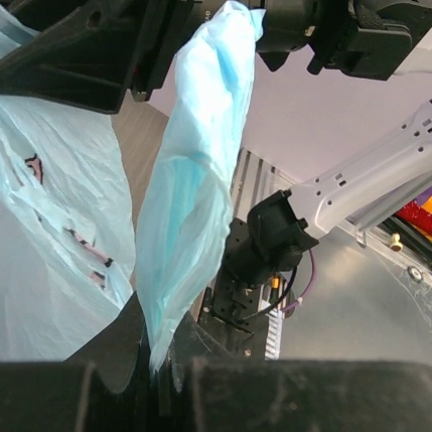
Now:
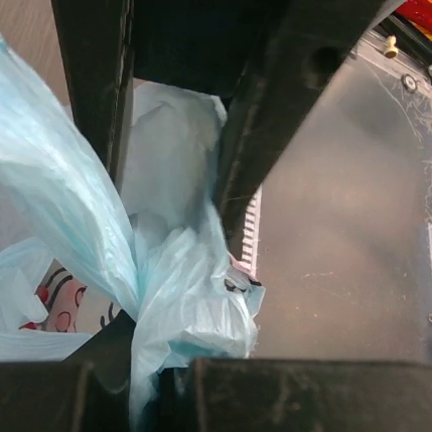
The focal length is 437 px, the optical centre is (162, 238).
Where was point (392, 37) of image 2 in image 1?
[396, 234]
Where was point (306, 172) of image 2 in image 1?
[322, 338]
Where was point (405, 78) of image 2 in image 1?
[410, 269]
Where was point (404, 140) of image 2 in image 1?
[415, 323]
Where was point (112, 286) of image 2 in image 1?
moved
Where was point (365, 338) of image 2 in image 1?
out of view
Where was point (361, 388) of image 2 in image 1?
on the gripper
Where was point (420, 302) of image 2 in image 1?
out of view
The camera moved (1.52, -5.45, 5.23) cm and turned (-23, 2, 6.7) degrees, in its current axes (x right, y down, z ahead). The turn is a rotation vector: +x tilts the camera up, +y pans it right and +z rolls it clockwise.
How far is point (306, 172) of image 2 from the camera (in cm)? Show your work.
In image 1: (322, 338)
Lens distortion: small
Without the rotation = (322, 338) rotated by (23, -2, -6.7) degrees = (305, 142)
Parallax in y = 142 - 172 = -30 px
Pixels from centre = 142 - 238 = -96 px
Depth = (focal length · move down - pixels from centre · move ahead) / parallax = (437 · (-5.45) - (-96) · 5.23) / (-30) = (-2381.65 - (-502.08)) / (-30) = -1879.57 / (-30) = 62.7 cm
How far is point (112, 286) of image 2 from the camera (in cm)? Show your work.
In image 1: it moved, so can't triangulate
Depth ≈ 10.4 cm
